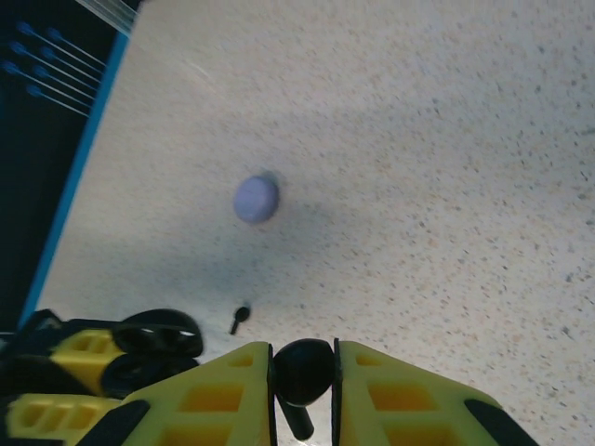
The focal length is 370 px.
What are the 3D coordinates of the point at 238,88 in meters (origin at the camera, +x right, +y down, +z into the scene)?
(-0.075, -0.172, 0.453)

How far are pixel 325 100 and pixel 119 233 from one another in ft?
1.166

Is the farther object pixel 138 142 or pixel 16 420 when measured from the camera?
pixel 138 142

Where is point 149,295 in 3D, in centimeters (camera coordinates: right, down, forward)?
(-18.5, 8.6, 44.9)

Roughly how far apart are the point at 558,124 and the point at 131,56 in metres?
0.675

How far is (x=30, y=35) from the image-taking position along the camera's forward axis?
625mm

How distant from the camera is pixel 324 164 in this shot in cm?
34.7

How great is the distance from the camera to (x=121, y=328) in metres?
0.175

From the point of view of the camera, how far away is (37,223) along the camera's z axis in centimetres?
66.8

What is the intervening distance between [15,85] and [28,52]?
6.4 centimetres

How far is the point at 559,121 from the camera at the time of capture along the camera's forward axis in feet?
0.805

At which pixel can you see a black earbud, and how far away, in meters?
(304, 371), 0.083 meters

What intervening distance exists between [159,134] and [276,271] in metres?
0.314

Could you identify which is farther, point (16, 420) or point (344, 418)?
point (16, 420)

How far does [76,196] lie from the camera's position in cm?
63.6

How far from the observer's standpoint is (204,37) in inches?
20.85

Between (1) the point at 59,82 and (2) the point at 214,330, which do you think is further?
(1) the point at 59,82

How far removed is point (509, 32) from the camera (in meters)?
0.279
